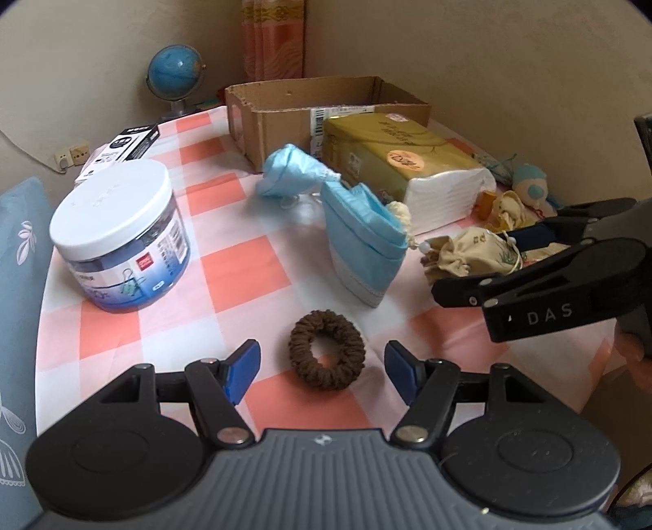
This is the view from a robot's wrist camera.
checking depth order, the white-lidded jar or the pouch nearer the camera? the white-lidded jar
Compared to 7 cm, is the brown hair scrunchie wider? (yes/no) no
